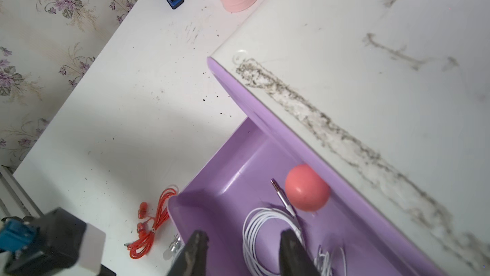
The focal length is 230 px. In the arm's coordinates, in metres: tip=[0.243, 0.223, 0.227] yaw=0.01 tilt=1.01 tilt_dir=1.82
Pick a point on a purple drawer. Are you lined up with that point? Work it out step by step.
Purple drawer: pixel (212, 169)
Going straight down, the gripper lands at: (239, 241)
Offset right in the picture ~ -0.079 m
Offset up in the picture ~ 0.068 m
Picture right, in the arm's axes = (cos(yaw), sin(yaw)) = (cos(0.01), sin(0.01)) = (1.000, 0.010)
Picture up, in the arm's axes = (-sin(yaw), cos(yaw)) = (-0.010, 1.000)
Move = offset right * picture right + offset up * picture up = -0.079 * (1.000, 0.010) + 0.068 * (-0.010, 1.000) = (-0.080, 0.067) m
Target = tip + move = (0.243, 0.223) + (-0.080, 0.067) = (0.163, 0.290) m
Distance to move = sqrt((-0.080)**2 + 0.067**2) = 0.104 m
Lined up (within 0.02 m)? 0.104 >= 0.02, so no
